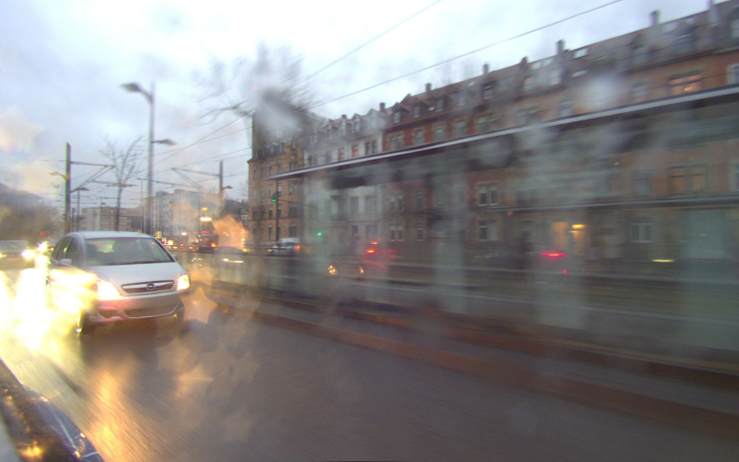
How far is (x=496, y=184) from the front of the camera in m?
38.2

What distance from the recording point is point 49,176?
27.3 meters

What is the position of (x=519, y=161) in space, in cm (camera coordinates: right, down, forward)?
(250, -107, 618)

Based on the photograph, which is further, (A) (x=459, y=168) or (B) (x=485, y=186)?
(B) (x=485, y=186)

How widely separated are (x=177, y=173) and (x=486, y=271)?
25.8 metres

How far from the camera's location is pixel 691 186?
364 centimetres

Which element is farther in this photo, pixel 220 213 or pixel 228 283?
pixel 220 213

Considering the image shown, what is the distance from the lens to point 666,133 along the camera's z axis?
4.48 metres

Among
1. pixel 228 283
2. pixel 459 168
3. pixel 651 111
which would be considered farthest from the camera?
pixel 228 283

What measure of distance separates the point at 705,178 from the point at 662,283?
1.02 m

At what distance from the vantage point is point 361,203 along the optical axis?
49.7 m

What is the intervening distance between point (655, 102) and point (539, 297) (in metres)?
6.96

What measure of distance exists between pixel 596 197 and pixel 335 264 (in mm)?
24790

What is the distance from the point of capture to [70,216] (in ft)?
83.6

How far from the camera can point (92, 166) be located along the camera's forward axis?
1130 inches

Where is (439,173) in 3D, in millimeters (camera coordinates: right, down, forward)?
(1414, -1025, 7163)

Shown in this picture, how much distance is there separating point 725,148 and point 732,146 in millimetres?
66

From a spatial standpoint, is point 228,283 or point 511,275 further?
point 511,275

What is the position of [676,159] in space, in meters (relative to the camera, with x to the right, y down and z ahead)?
(3.02, -0.66, 3.71)

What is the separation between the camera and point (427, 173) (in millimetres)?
7386

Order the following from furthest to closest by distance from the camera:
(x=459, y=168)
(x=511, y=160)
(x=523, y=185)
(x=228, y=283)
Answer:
(x=523, y=185) → (x=228, y=283) → (x=459, y=168) → (x=511, y=160)

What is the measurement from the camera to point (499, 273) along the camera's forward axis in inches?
561

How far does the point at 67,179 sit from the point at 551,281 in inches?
1262
